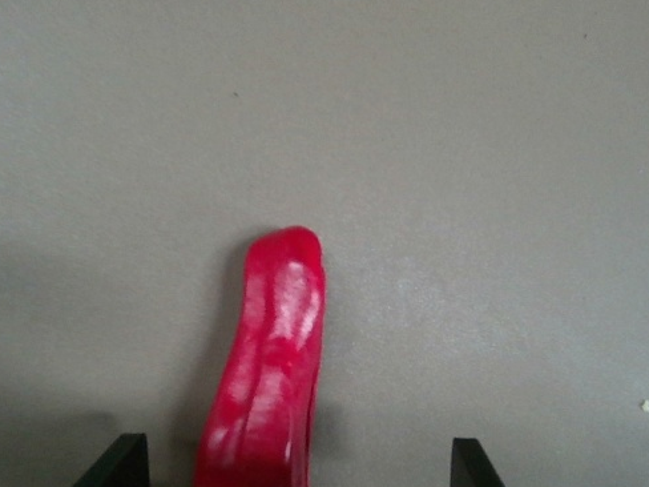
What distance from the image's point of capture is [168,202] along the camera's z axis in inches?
6.84

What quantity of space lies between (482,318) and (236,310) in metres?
0.099

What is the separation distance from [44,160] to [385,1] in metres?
0.135

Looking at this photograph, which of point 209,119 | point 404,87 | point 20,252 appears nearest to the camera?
point 20,252

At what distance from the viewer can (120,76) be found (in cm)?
17.2

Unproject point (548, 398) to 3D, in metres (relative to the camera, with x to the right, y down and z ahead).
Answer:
(0.095, 0.066, 0.213)

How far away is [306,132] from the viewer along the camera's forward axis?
0.622ft

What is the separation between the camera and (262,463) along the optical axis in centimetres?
14.7

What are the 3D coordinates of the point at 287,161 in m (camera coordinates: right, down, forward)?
(-0.013, -0.029, 0.187)

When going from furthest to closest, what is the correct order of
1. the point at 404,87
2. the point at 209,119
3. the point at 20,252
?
the point at 404,87
the point at 209,119
the point at 20,252

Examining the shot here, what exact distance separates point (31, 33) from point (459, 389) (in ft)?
0.637

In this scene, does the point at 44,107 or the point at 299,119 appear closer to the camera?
the point at 44,107

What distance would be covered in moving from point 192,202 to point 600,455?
20.3 cm

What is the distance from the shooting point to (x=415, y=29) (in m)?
0.205

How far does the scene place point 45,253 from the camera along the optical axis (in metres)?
0.162

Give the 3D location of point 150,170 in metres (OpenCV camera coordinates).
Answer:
(-0.057, -0.024, 0.173)

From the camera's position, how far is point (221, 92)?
0.182 meters

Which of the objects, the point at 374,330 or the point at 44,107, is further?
the point at 374,330

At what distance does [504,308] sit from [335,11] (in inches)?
5.24

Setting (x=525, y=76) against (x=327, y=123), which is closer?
(x=327, y=123)

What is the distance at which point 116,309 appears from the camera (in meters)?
0.166

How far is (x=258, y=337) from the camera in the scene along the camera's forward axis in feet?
0.508

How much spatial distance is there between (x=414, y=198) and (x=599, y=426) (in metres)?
0.132
